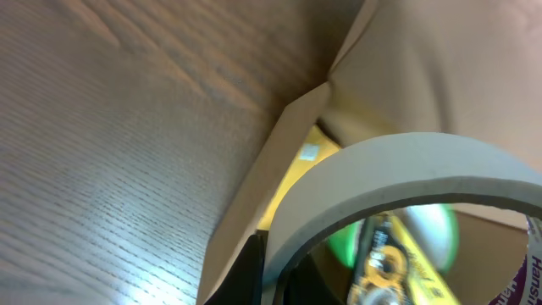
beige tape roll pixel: (398, 183)
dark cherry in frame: Nope.
